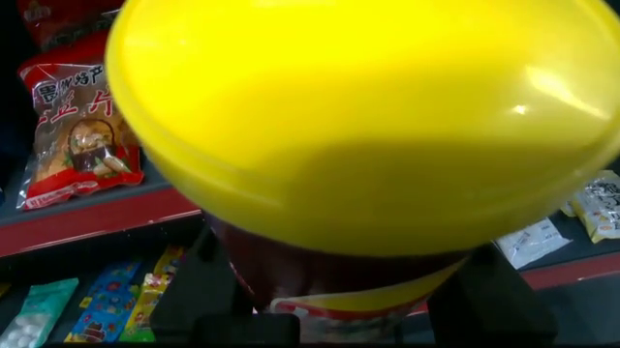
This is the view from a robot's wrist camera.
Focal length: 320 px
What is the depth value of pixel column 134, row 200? Approximately 41.5 cm.
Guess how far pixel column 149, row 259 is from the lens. I'd say 84.5 cm.
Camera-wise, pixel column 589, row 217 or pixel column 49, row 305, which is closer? It looks like pixel column 589, row 217 is nearer.
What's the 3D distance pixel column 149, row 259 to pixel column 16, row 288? Around 36.7 cm.
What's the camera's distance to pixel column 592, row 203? Its depth is about 71.3 cm.
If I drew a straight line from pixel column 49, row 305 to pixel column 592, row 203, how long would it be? Roughly 131.9 cm in a straight line.
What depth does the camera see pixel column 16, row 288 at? Looks like 85.0 cm.
